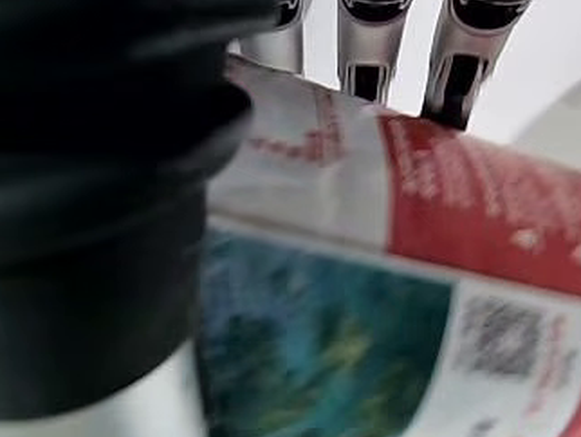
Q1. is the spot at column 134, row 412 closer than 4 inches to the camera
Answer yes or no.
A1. yes

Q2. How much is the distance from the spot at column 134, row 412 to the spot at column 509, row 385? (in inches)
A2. 2.3

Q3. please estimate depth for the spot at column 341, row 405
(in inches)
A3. 3.2

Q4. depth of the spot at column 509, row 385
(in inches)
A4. 3.5

